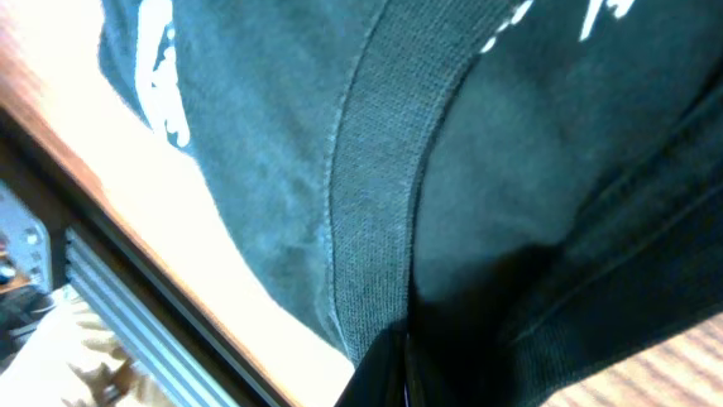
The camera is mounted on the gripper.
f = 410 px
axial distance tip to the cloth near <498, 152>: 1.3 centimeters
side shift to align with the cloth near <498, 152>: right: 2.1 centimeters
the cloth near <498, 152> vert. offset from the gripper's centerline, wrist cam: up: 4.4 centimeters
